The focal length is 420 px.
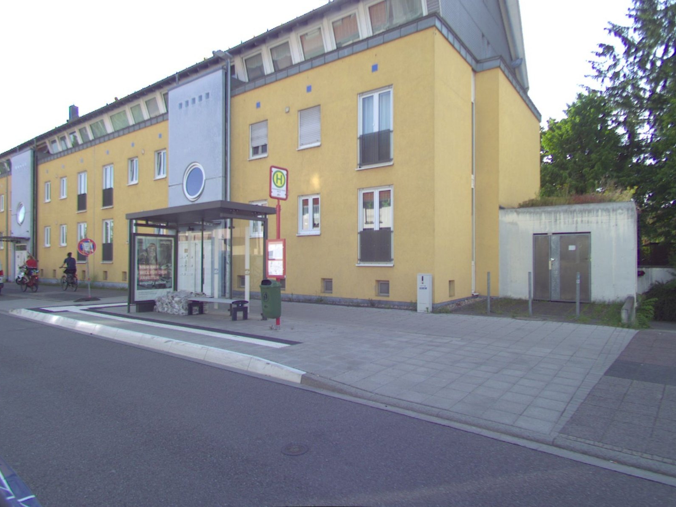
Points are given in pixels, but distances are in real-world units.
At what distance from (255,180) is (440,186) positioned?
6.87 meters

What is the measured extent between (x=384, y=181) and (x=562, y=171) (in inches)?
638

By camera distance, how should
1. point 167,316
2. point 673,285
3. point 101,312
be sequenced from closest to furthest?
point 167,316 < point 101,312 < point 673,285

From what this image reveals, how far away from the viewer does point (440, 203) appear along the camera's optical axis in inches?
449

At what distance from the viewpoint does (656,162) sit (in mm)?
23808

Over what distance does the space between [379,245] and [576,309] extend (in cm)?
540

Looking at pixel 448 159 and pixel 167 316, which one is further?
pixel 448 159

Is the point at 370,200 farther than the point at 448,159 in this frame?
Yes

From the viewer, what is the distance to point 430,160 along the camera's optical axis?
36.8ft

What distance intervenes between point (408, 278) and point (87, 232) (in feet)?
63.6

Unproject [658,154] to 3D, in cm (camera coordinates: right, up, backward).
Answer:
(1678, 507, -2252)

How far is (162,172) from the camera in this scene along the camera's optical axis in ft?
61.6

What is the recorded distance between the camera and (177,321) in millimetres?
9711

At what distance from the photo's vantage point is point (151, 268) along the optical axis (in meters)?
11.5

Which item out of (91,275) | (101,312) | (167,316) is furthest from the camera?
(91,275)

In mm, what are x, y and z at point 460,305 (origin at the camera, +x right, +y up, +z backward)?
(3434, -1406, -11932)

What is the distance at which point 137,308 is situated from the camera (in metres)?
11.1

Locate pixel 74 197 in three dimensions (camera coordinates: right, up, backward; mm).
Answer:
(-15090, 3142, -23781)

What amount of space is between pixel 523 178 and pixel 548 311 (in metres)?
7.20

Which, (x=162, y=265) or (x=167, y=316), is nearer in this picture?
(x=167, y=316)

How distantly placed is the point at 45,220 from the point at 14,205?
14.7 ft

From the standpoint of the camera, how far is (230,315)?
10.7 meters

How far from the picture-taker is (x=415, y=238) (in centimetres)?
1143
